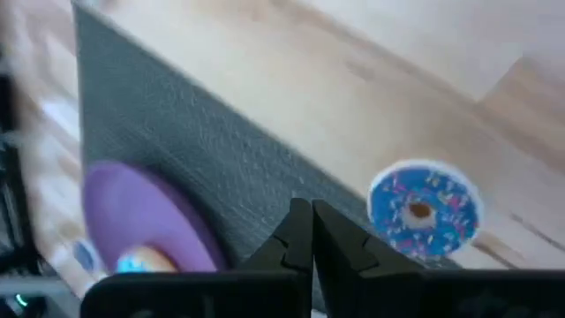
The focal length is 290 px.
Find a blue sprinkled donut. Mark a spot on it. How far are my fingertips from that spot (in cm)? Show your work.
Where the fingertips would meet: pixel (311, 212), depth ≈ 10.9 cm
Blue sprinkled donut: pixel (425, 204), depth ≈ 13.6 cm
Ahead = object depth − fingertip depth = 13.6 − 10.9 = 2.7 cm
Right of the fingertips ≈ 5.7 cm
Down from the fingertips ≈ 0.1 cm
Straight-line distance = √(ahead² + right² + down²) = √(2.7² + 5.7² + 0.1²) = 6.3 cm
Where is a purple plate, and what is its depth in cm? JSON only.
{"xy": [138, 213], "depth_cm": 29.4}
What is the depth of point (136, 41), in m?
0.220
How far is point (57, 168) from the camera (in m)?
0.381
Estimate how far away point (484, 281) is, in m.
0.035
